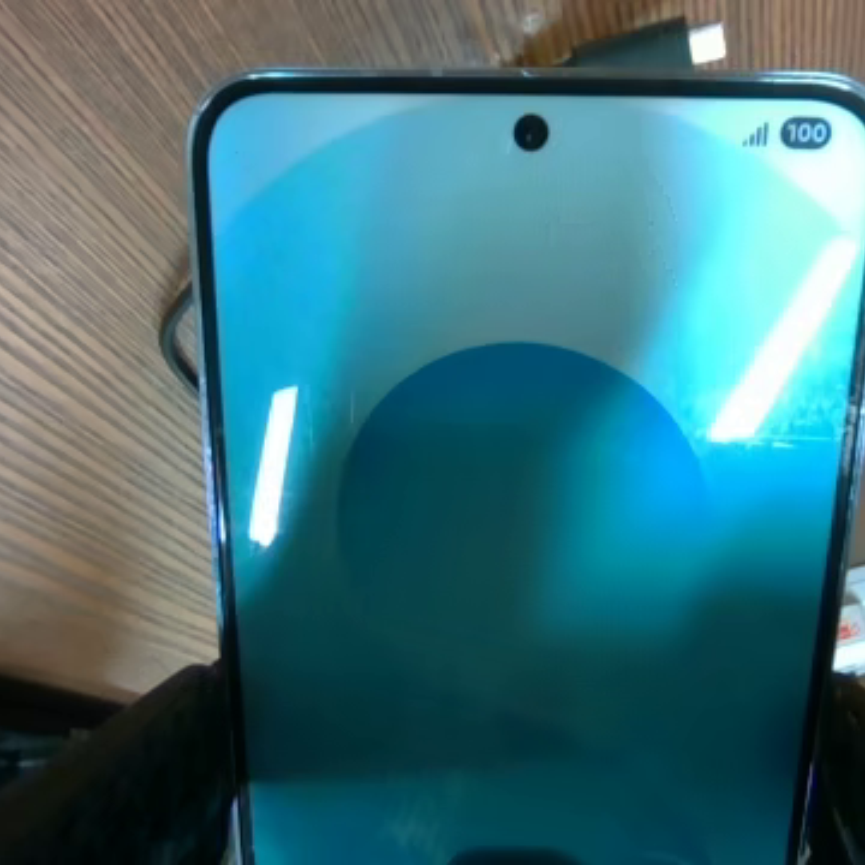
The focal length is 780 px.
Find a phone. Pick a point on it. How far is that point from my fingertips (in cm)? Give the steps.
Where the fingertips would meet: pixel (517, 710), depth ≈ 9.5 cm
Phone: pixel (541, 265), depth ≈ 6.8 cm
Forward = object depth − fingertip depth = 6.8 − 9.5 = -2.7 cm
Right of the fingertips ≈ 0.2 cm
Down from the fingertips ≈ -4.9 cm
Straight-line distance = √(forward² + right² + down²) = √((-2.7)² + 0.2² + (-4.9)²) = 5.6 cm
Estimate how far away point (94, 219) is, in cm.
17.8
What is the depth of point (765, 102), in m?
0.064
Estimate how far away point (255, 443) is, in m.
0.074
